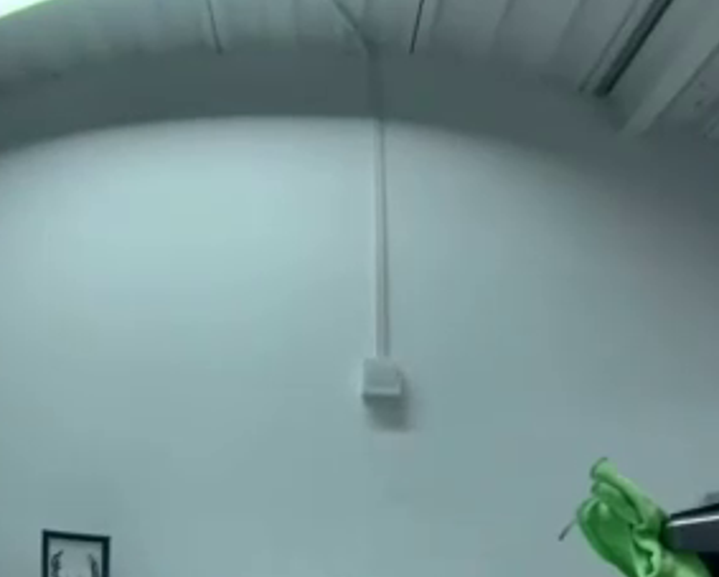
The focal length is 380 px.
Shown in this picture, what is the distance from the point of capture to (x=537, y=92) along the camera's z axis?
1424 mm

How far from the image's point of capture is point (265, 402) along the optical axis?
827 mm

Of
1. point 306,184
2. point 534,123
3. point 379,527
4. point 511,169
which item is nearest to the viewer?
point 379,527

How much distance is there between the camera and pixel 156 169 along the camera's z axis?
1.108 m

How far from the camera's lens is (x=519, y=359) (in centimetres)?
93.2

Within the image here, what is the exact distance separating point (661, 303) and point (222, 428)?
52.42 inches

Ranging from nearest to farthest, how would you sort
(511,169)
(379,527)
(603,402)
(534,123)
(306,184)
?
(379,527) → (603,402) → (306,184) → (511,169) → (534,123)

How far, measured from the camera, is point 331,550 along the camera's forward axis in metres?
0.691

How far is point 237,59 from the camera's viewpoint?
135.8 centimetres

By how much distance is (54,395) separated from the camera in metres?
0.785

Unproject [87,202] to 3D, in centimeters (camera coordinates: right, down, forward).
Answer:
(-80.7, -30.2, 104.6)

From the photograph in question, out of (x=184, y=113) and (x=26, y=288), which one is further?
(x=184, y=113)

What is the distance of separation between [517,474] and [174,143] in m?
1.354

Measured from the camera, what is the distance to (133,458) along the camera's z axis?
73.9 cm

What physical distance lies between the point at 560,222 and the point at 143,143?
130.8 cm

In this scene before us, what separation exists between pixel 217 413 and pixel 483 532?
68.1cm

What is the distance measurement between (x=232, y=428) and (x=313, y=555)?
1.118 feet

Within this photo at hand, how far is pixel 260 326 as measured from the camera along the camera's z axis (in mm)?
908

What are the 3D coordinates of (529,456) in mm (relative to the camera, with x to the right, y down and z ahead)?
(419, 386, 824)

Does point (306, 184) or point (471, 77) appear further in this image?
point (471, 77)

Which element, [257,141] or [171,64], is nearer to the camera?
[257,141]

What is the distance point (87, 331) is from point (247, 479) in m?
0.573

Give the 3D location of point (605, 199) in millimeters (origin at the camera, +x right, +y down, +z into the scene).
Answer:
(820, -334, 1219)
